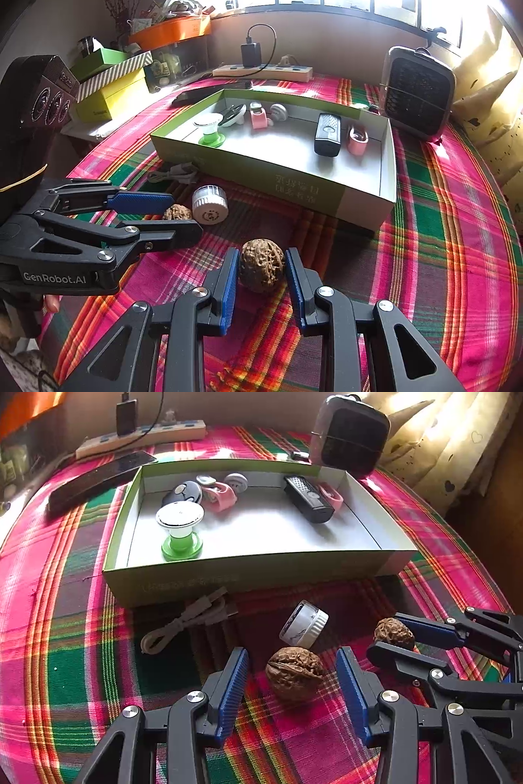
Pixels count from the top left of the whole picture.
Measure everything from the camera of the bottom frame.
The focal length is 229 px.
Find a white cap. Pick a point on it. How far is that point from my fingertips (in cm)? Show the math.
Where the fingertips would meet: at (291, 654), depth ≈ 13.1 cm
White cap: at (303, 623), depth ≈ 12.2 cm
Forward = object depth − fingertip depth = 12.2 − 13.1 = -0.9 cm
Right of the fingertips ≈ 0.7 cm
Down from the fingertips ≈ -1.9 cm
Distance = √(forward² + right² + down²) = √((-0.9)² + 0.7² + (-1.9)²) = 2.2 cm
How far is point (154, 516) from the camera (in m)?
0.172
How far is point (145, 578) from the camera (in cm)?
10.7
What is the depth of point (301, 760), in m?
0.099
